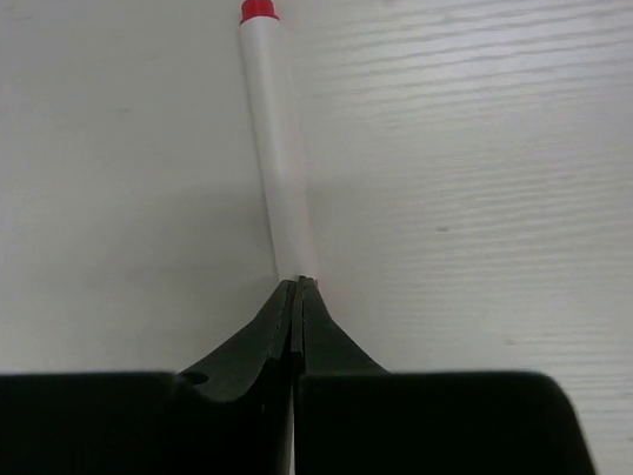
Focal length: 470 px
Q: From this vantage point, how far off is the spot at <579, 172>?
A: 15 cm.
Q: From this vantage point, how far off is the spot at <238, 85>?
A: 15 cm.
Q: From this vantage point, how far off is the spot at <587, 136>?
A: 15 cm.
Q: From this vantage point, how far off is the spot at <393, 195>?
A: 16 cm.
